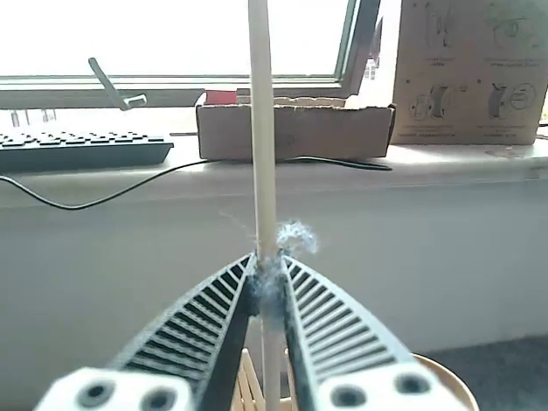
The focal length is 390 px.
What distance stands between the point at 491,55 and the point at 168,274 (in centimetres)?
41.8

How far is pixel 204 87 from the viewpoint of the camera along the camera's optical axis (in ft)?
2.235

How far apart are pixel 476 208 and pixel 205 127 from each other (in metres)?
0.320

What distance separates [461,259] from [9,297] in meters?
0.494

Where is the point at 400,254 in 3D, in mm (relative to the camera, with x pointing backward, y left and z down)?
(-464, -149, 57)

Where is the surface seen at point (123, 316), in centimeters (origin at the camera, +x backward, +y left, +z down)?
(-41.1, 15.6, 11.5)

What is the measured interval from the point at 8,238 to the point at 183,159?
174 millimetres

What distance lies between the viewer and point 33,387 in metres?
0.413

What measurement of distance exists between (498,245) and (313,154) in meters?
0.277

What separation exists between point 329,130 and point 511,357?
0.418 m

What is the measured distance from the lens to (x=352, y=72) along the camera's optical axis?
2.297 feet

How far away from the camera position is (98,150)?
0.347 meters

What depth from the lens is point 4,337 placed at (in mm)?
391

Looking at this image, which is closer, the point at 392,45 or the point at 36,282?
the point at 36,282

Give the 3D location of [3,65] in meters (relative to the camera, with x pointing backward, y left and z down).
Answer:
(-0.638, 0.441, -0.228)

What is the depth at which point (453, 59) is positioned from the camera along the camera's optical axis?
1.415 ft

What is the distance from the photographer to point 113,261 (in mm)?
391

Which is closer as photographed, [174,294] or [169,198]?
[169,198]

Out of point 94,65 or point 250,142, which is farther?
point 94,65

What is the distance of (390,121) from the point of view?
365 mm

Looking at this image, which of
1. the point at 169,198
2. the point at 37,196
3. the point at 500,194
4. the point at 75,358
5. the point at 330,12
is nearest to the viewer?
the point at 37,196

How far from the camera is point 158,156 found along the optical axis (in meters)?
0.365

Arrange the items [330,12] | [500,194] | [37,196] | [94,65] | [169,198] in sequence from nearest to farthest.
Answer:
[37,196]
[169,198]
[500,194]
[94,65]
[330,12]
